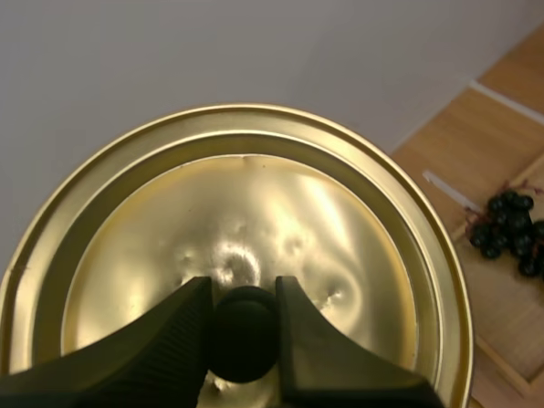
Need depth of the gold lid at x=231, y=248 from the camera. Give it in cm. 14.4
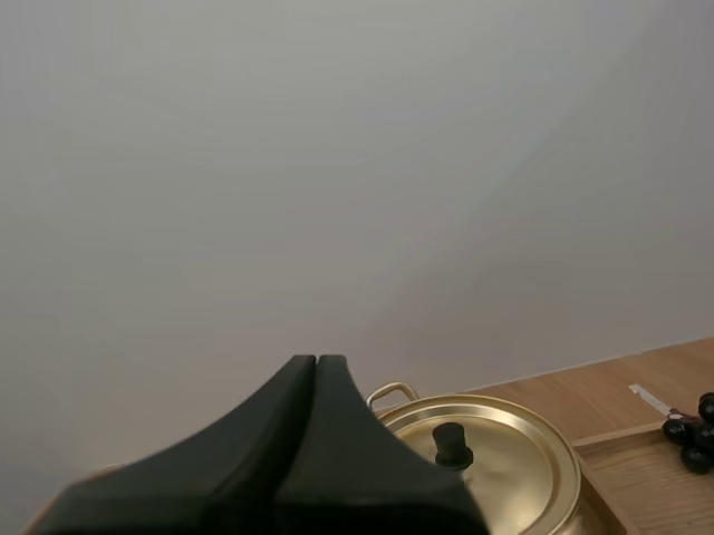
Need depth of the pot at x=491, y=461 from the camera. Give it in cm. 30.8
